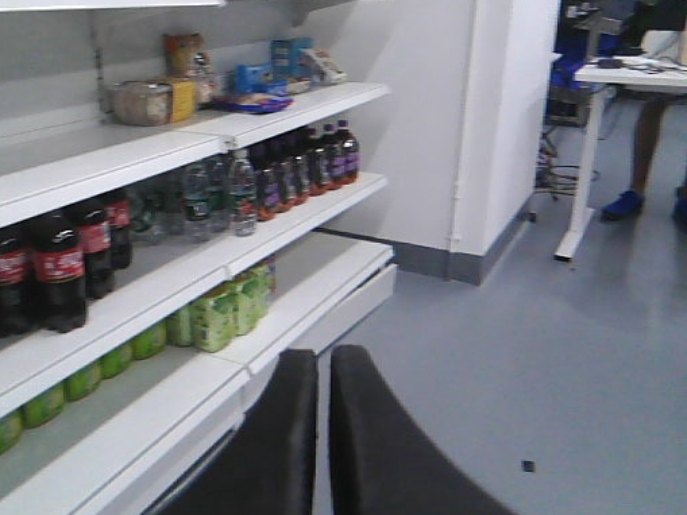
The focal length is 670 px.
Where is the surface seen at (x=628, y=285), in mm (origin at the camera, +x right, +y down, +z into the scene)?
(1025, 98, 2471)

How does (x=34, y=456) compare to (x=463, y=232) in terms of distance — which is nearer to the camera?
(x=34, y=456)

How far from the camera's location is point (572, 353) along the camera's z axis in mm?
2008

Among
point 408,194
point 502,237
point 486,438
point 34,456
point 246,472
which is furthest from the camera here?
point 502,237

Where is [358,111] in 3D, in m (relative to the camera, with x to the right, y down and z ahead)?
(0.053, -0.537, 2.427)

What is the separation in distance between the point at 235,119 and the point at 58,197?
61.9 cm

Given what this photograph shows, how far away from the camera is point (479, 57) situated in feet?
7.18

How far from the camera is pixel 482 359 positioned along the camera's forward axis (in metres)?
1.96

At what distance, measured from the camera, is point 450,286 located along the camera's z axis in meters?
2.42

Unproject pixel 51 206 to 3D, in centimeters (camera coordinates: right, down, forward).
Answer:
(-45.9, -8.0, 103.7)

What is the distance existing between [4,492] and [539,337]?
59.63 inches

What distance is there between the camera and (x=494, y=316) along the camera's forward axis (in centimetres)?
221.9

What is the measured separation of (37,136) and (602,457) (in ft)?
4.71

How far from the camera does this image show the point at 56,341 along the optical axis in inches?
46.46

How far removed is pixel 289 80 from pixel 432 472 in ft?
6.37

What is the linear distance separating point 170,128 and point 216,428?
67.8 centimetres

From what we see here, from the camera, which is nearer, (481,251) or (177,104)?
(177,104)

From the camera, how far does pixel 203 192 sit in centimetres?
162.7

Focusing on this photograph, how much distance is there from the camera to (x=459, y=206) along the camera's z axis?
2387mm

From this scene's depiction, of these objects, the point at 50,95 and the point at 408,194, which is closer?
the point at 50,95

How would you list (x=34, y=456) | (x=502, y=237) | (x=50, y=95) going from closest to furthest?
(x=34, y=456) → (x=50, y=95) → (x=502, y=237)

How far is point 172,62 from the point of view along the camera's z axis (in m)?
1.67

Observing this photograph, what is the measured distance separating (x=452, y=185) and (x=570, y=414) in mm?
930
